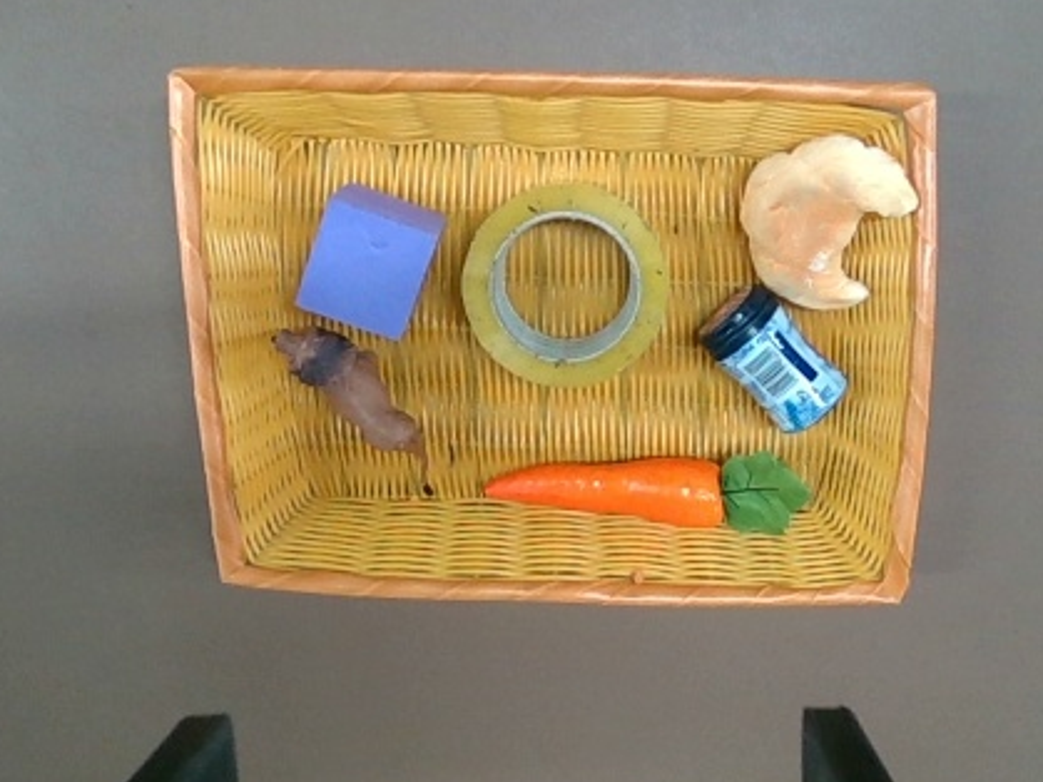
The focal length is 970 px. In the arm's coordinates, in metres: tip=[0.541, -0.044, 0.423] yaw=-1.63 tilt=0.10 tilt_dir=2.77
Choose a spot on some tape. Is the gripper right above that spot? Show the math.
Tape: at (566, 282)
Where the gripper would land: (582, 324)
Error right in the picture ≈ -0.009 m
Error up in the picture ≈ 0.024 m
Picture right, in the arm's axes = (cos(yaw), sin(yaw)) = (cos(-1.63), sin(-1.63)) = (-0.059, -0.998)
Picture up, in the arm's axes = (-sin(yaw), cos(yaw)) = (0.998, -0.059)
Move = error right × picture right + error up × picture up = -0.009 × (-0.059, -0.998) + 0.024 × (0.998, -0.059) = (0.024, 0.008) m
Target = tip + move = (0.541, -0.044) + (0.024, 0.008) = (0.565, -0.036) m
Length of the move = √(0.024² + 0.008²) = 0.025 m
Lined up (within 0.02 m)? 0.025 ≥ 0.02, so no
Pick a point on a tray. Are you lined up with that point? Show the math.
Tray: at (531, 90)
Where the gripper would land: (582, 324)
Error right in the picture ≈ -0.024 m
Error up in the picture ≈ 0.130 m
Picture right, in the arm's axes = (cos(yaw), sin(yaw)) = (cos(-1.63), sin(-1.63)) = (-0.059, -0.998)
Picture up, in the arm's axes = (-sin(yaw), cos(yaw)) = (0.998, -0.059)
Move = error right × picture right + error up × picture up = -0.024 × (-0.059, -0.998) + 0.130 × (0.998, -0.059) = (0.131, 0.016) m
Target = tip + move = (0.541, -0.044) + (0.131, 0.016) = (0.672, -0.028) m
Length of the move = √(0.131² + 0.016²) = 0.132 m
Lined up (within 0.02 m)? 0.132 ≥ 0.02, so no
